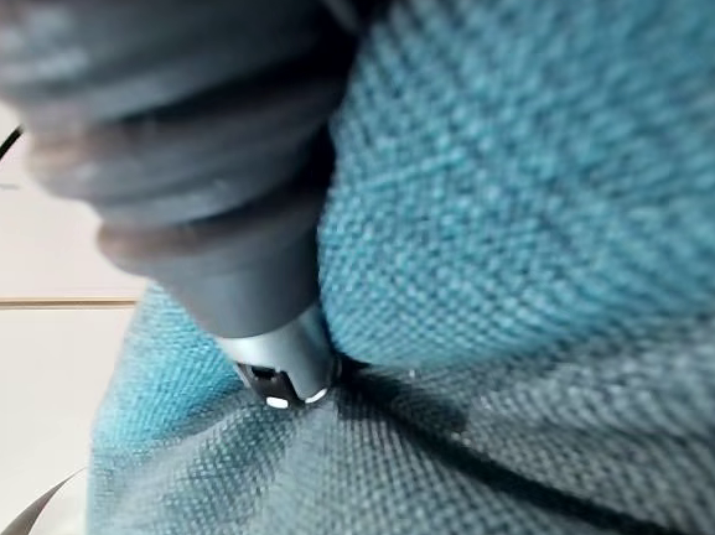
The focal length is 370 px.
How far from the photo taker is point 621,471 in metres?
0.06

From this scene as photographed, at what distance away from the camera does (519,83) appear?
0.05m

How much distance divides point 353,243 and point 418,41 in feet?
0.10

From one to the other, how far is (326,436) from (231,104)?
6.4 centimetres

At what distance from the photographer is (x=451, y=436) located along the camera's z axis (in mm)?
68

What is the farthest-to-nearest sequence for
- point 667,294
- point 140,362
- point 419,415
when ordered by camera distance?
point 140,362 → point 419,415 → point 667,294

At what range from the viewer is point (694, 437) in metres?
0.05

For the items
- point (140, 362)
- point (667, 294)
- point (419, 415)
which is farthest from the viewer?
point (140, 362)

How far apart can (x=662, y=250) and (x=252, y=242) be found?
0.06 m

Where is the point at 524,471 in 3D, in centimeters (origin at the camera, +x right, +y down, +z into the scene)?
(2.7, 3.4, 6.1)

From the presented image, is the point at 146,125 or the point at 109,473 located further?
the point at 109,473

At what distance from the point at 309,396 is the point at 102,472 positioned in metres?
0.08

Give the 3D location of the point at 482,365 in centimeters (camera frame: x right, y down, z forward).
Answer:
(2.3, 1.8, 6.9)

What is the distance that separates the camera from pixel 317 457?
75 millimetres

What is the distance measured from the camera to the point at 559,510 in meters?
0.05

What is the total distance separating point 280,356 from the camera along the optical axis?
0.259 ft

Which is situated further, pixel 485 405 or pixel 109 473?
pixel 109 473

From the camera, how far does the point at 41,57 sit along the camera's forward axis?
45 millimetres

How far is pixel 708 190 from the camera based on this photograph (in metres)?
0.04

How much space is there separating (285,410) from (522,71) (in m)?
0.08

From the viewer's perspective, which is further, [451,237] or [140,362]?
[140,362]

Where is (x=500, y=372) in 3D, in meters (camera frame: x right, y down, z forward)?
(0.026, 0.019, 0.068)

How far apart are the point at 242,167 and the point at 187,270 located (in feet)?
0.07
